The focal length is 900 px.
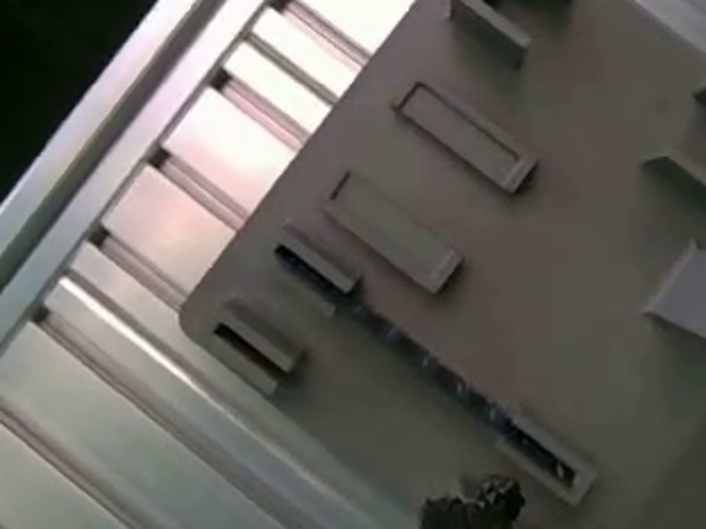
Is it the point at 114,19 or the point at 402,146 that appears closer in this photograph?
the point at 402,146

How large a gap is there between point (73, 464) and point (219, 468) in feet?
0.193

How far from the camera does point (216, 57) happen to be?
1.170 feet

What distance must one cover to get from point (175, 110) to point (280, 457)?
5.64 inches

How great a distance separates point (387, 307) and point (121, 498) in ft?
0.429

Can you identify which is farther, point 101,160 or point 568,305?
point 101,160

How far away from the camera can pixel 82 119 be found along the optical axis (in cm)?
36.3

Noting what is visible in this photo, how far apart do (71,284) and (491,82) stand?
18.5cm

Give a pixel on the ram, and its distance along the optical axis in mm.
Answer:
[421,359], 341 mm

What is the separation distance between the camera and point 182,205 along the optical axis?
0.362 m

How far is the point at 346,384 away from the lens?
0.353 metres

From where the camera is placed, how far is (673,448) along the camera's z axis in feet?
1.130

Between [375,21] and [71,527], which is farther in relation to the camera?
[71,527]

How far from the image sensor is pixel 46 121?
45.85 inches

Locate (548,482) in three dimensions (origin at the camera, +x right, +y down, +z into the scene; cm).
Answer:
(7.0, 7.7, 32.6)

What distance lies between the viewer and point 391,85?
0.344m

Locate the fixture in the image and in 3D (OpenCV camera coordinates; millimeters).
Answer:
[591, 248], at (91, -6, 340)

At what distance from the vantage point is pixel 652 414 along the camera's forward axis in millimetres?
344

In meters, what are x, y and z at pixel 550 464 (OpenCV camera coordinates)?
(0.071, 0.071, 0.329)
